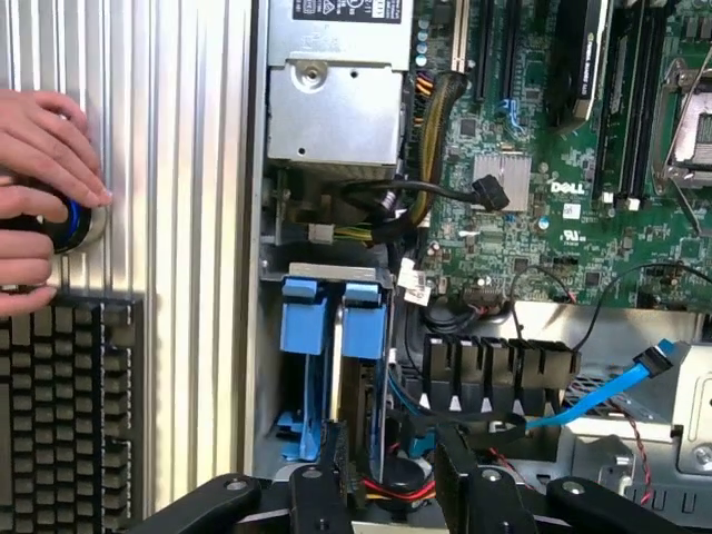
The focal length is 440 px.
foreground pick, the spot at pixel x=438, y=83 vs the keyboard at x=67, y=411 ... The spot at pixel x=438, y=83
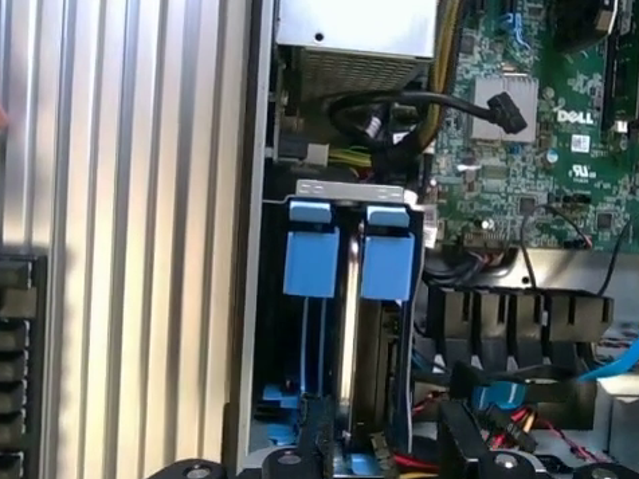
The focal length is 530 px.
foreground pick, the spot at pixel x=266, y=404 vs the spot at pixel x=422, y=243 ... The spot at pixel x=422, y=243
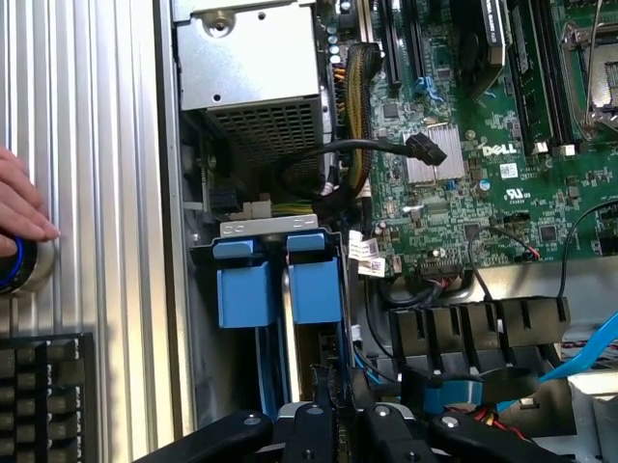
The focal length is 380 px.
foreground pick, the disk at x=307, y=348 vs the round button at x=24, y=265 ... The disk
